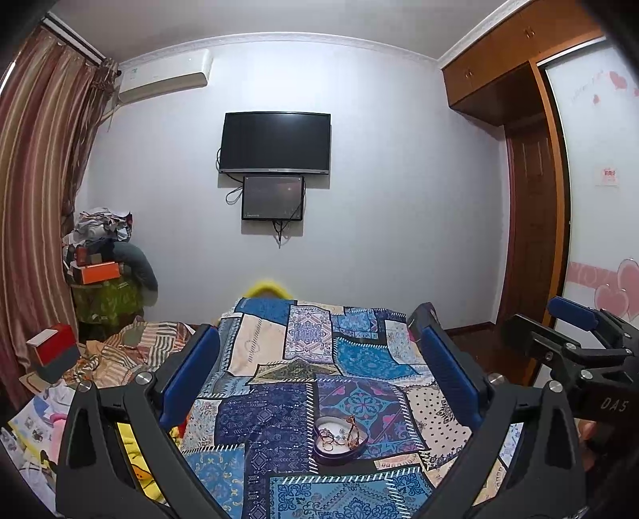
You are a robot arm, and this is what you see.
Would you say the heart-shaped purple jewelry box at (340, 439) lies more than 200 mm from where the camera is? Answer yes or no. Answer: yes
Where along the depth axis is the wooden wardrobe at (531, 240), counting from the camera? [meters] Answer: 1.523 m
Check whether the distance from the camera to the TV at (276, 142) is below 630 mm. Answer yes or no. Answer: no
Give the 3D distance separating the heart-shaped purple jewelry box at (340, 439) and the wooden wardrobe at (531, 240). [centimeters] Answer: 218.1 cm
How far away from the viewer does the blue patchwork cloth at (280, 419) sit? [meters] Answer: 0.402 m
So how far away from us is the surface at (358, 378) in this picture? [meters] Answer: 0.579 m
